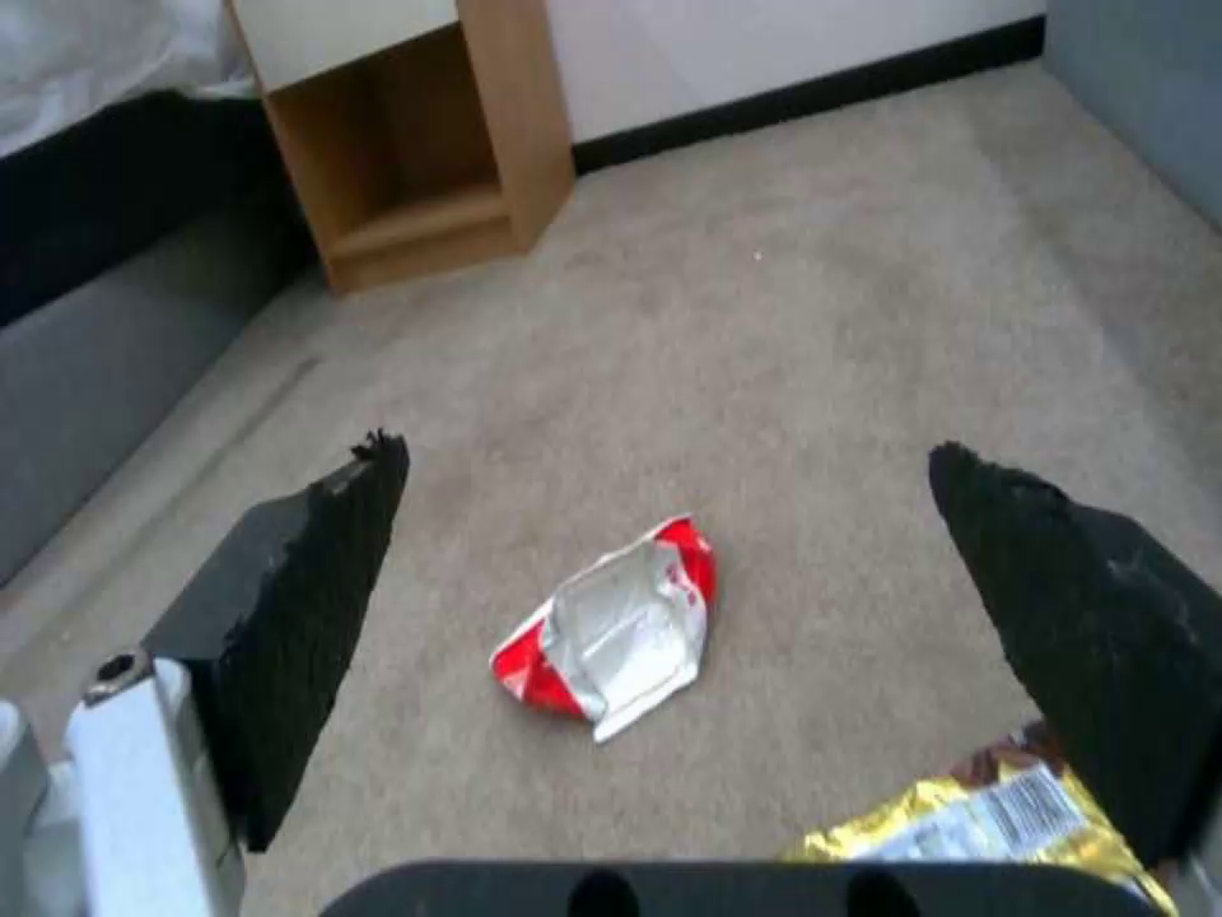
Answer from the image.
Q1. what depth is the gold-and-black wrapper at
A1. Approximately 284 mm.

Q2. The gold-and-black wrapper to the red-and-white packet, how far?
A2. ~199 mm

Q3. How long is the red-and-white packet from one end to the other?
A3. Approximately 137 mm.

Q4. Is it the red-and-white packet or the wooden nightstand that's farther from the camera?
A4. That would be the wooden nightstand.

